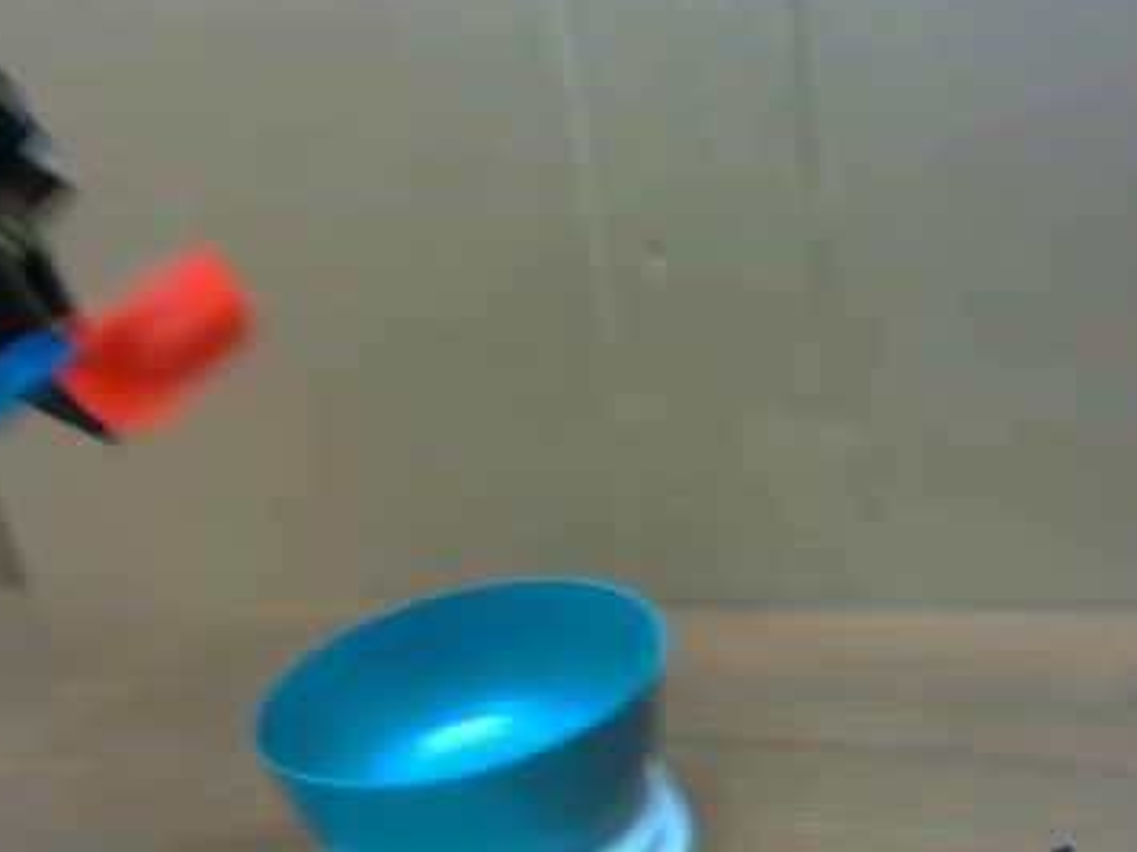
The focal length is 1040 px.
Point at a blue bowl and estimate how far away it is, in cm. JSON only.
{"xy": [459, 722], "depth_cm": 48.3}
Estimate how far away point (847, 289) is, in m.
0.577
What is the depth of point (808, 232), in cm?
57.5
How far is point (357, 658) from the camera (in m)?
0.470
